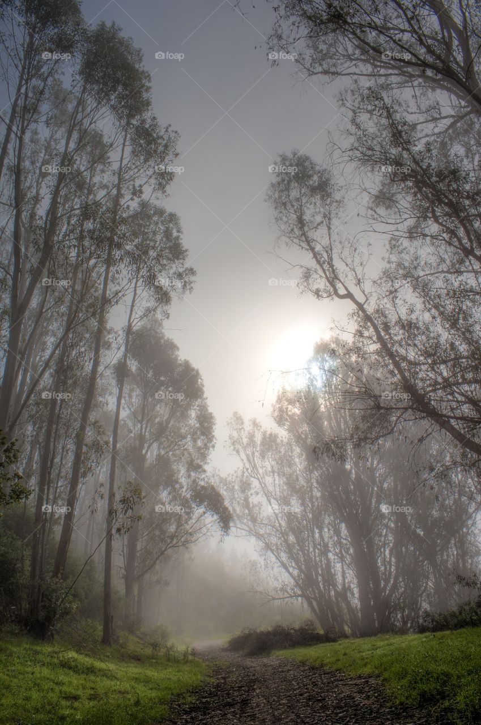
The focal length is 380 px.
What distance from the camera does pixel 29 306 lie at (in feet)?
65.6

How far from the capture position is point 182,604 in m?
43.9

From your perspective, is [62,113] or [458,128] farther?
[62,113]

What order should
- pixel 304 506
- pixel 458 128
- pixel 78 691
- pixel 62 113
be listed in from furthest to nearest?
1. pixel 304 506
2. pixel 62 113
3. pixel 458 128
4. pixel 78 691

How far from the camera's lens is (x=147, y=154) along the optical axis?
1408cm

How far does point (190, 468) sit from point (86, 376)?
8.89 m

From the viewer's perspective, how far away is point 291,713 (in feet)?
18.8

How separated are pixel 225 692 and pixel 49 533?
344 inches

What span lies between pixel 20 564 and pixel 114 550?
14004 mm

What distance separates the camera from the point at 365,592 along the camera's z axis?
17.5 meters

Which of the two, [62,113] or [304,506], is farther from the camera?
[304,506]

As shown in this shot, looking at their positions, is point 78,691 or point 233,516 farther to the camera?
point 233,516

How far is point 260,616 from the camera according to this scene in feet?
122

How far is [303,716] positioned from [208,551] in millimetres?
64459

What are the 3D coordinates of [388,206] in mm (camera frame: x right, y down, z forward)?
(4255, -4474, 10898)

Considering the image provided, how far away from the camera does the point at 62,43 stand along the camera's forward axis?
11.9 metres

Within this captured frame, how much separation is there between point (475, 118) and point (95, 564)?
905 inches

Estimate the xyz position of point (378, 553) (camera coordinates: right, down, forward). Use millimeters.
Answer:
(6745, 9367, 18625)

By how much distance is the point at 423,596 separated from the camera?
1972cm

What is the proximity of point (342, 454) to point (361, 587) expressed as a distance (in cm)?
1294

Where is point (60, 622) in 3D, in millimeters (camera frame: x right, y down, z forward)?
(-4658, 6751, 9859)

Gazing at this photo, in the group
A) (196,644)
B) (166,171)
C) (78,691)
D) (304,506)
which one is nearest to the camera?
(78,691)

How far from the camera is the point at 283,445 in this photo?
22.9m
